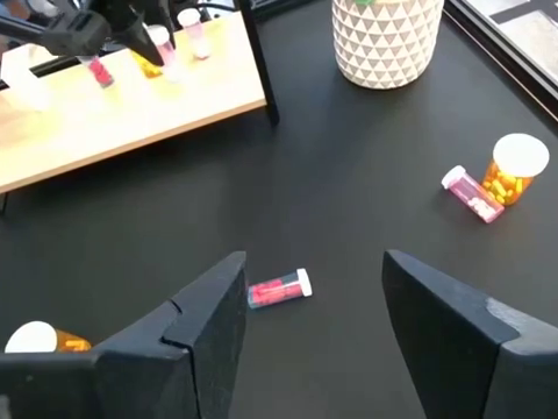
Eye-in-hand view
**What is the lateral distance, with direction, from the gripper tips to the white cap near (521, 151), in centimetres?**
That's 20.6 cm right.

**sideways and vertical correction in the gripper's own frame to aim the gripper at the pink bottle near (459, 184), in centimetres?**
Move 17.0 cm right and 6.0 cm down.

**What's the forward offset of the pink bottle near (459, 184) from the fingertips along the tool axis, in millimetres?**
Around 287 mm forward.

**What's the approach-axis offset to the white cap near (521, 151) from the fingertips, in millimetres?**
About 251 mm, forward only.

